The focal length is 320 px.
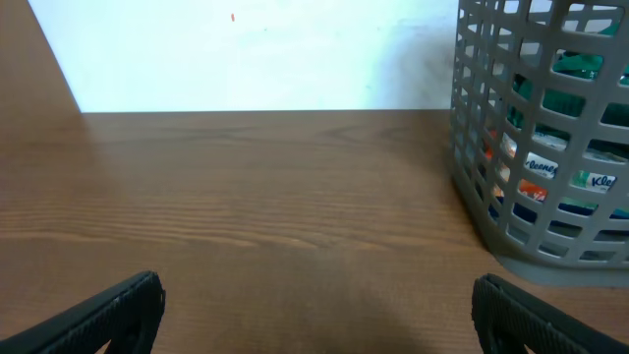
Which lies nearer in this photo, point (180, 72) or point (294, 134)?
point (294, 134)

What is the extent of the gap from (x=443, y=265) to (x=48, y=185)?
51.7 centimetres

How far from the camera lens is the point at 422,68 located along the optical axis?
0.560 m

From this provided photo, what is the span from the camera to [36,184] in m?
0.442

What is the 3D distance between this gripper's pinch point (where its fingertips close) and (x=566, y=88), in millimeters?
189

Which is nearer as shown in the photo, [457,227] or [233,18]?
[457,227]

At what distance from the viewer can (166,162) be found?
475 mm

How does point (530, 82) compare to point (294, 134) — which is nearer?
point (530, 82)

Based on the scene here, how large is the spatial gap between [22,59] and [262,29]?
0.408 metres

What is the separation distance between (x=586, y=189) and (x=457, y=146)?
178mm

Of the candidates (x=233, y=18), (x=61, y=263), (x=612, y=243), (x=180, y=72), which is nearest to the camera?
(x=612, y=243)

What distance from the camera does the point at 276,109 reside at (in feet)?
2.038

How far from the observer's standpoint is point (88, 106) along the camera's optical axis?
64.1 cm

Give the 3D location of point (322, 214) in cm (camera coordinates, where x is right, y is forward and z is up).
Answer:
(0.7, 36.5, -4.2)

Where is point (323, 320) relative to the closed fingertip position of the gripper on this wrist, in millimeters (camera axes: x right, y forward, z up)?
(7, 163, -82)

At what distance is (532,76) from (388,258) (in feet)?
0.627

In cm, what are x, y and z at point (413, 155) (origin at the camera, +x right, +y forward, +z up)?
(14.0, 46.5, 3.2)

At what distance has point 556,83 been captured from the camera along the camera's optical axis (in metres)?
0.185

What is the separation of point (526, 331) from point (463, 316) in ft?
0.700

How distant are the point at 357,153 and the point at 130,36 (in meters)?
0.453

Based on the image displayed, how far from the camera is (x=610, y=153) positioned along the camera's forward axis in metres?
0.196

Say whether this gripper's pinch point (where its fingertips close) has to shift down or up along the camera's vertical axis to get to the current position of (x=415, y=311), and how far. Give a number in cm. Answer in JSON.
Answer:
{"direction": "down", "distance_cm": 7.6}

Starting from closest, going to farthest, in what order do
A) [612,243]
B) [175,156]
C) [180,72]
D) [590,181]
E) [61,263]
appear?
[590,181], [612,243], [61,263], [175,156], [180,72]

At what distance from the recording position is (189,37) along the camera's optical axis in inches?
21.82

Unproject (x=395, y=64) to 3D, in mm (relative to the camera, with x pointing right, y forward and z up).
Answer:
(138, 559, 199)

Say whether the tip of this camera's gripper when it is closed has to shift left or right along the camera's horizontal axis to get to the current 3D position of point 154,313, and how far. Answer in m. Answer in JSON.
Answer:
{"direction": "left", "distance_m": 0.047}

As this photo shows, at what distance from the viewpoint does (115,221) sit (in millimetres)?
370
